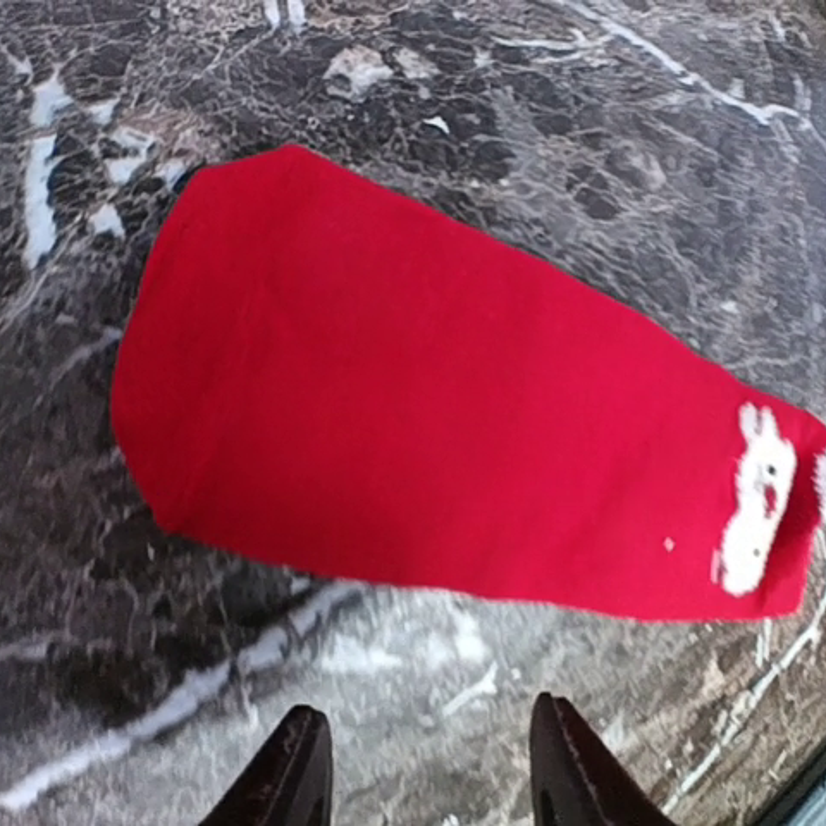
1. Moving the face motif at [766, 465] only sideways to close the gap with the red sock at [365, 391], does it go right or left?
Left
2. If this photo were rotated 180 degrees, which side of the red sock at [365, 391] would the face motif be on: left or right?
Left
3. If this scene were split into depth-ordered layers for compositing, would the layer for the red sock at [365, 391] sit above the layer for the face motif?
Yes
